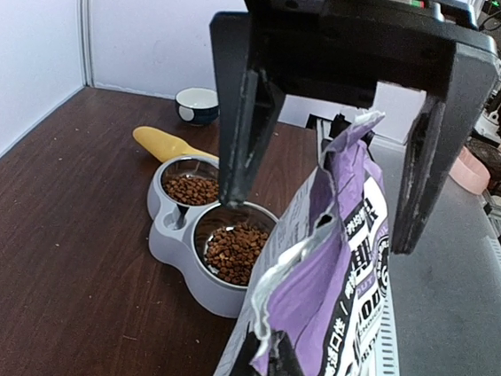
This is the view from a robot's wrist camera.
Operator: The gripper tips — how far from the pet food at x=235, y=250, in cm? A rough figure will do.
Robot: 32 centimetres
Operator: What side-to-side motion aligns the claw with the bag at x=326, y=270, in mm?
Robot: Right: 27 millimetres
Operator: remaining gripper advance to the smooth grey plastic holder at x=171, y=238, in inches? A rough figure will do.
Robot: 10 inches
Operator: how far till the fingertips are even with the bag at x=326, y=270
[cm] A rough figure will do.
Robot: 4 centimetres
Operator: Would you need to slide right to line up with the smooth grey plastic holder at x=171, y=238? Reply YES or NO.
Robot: NO
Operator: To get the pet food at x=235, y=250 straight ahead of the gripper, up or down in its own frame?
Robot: Down
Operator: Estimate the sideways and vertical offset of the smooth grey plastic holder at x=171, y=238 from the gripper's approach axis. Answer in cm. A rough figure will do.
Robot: Left: 13 centimetres / down: 14 centimetres
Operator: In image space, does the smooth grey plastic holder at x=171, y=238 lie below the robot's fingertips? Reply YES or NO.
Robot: NO
